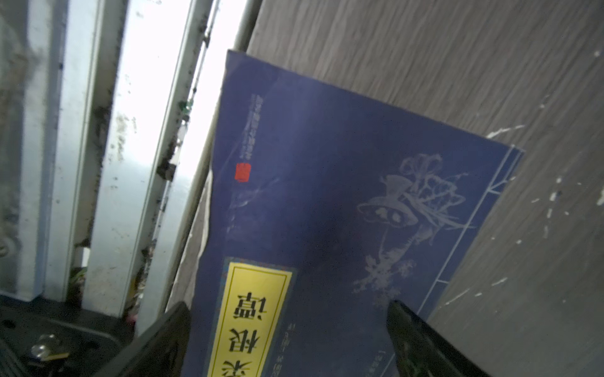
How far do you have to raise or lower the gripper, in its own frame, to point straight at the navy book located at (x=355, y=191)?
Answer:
Move the gripper 4.6 cm up.
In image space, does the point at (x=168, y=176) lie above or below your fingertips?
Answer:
In the picture, the point at (x=168, y=176) is above the fingertips.
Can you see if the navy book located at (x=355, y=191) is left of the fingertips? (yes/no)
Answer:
no
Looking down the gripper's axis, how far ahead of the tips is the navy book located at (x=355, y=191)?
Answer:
2.0 cm along the approach axis.
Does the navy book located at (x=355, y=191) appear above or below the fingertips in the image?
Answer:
The navy book located at (x=355, y=191) appears above the fingertips in the image.
